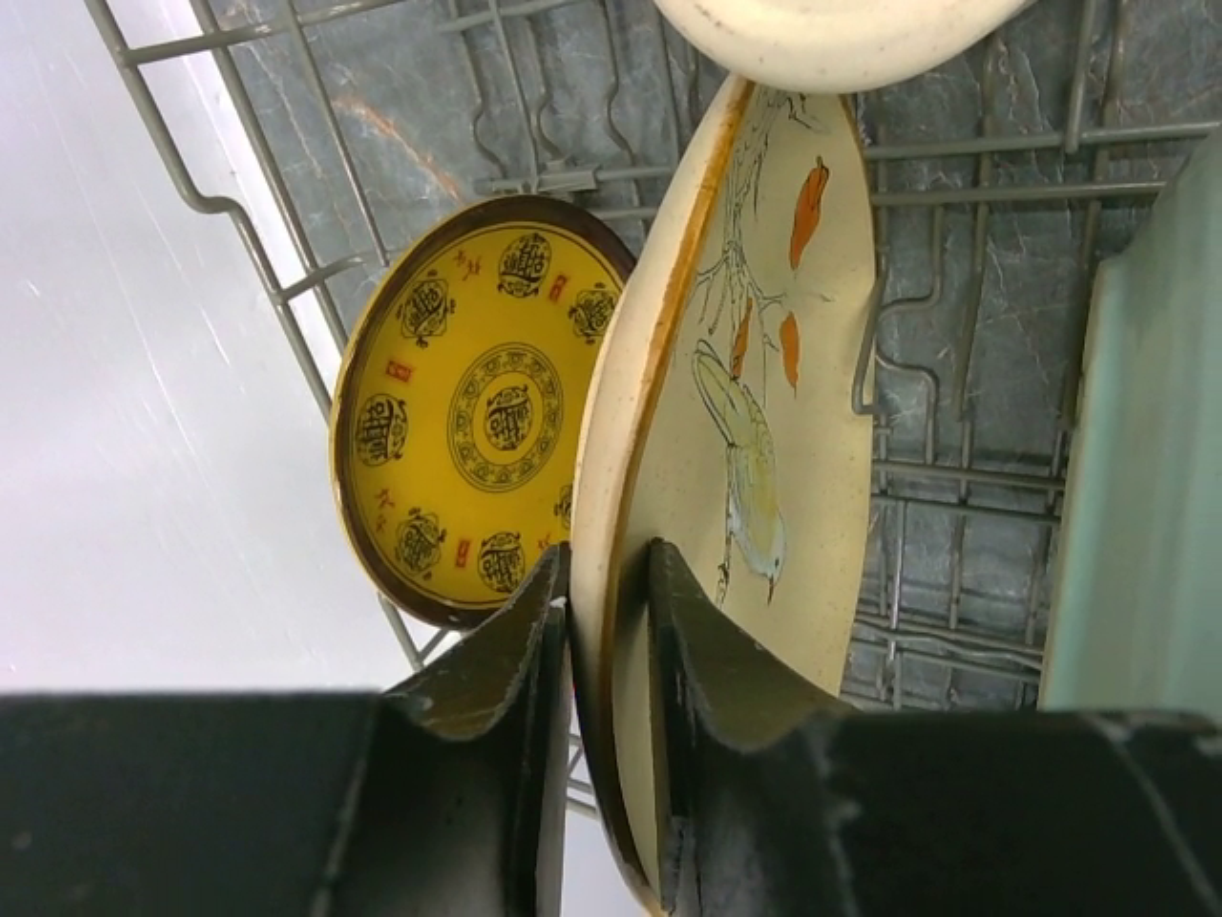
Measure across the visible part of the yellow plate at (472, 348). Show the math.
True size ~ 13.7 cm
Edges: (415, 614), (514, 198)
Size in the image = sqrt((514 - 415)**2 + (614 - 198)**2) = 428 px
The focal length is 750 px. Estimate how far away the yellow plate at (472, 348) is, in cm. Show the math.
Distance from the camera = focal length * true size / size in the image = 750 * 13.7 / 428 = 24.0 cm
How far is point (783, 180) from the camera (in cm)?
18.4
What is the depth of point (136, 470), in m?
0.352
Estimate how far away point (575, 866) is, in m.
0.432
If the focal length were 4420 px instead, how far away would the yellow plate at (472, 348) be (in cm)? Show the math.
Distance from the camera = focal length * true size / size in the image = 4420 * 13.7 / 428 = 141.5 cm
